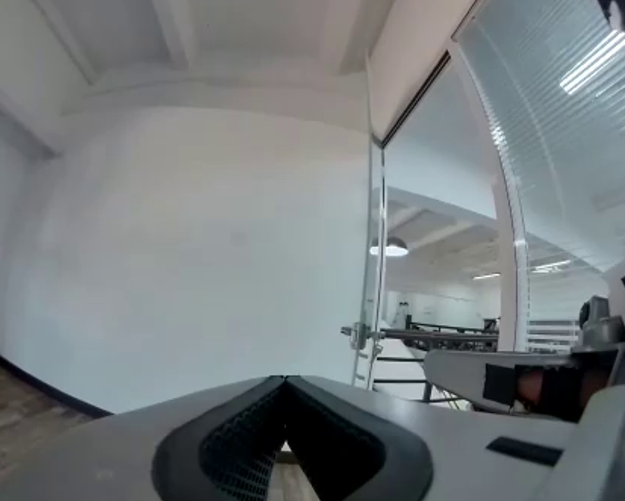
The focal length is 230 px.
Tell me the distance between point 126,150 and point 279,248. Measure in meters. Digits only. 1.47
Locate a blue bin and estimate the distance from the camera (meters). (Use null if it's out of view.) null
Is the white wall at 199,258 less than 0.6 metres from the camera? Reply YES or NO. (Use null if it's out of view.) NO
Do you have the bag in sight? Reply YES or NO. NO
